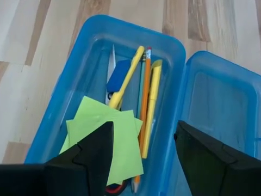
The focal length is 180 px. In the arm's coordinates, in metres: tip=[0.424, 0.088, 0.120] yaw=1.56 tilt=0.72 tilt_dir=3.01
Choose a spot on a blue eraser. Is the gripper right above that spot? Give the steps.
Blue eraser: at (118, 77)
Where the gripper would land: (128, 145)
Gap right in the picture ≈ -0.013 m
Gap up in the picture ≈ 0.088 m
Picture right, in the arm's axes = (cos(yaw), sin(yaw)) = (cos(1.56), sin(1.56)) = (0.011, 1.000)
Picture up, in the arm's axes = (-sin(yaw), cos(yaw)) = (-1.000, 0.011)
Move = gap right × picture right + gap up × picture up = -0.013 × (0.011, 1.000) + 0.088 × (-1.000, 0.011) = (-0.088, -0.012) m
New position = tip + move = (0.424, 0.088) + (-0.088, -0.012) = (0.336, 0.076) m
Length of the move = √((-0.088)² + (-0.012)²) = 0.089 m
Lined up (within 0.02 m)? 0.089 ≥ 0.02, so no
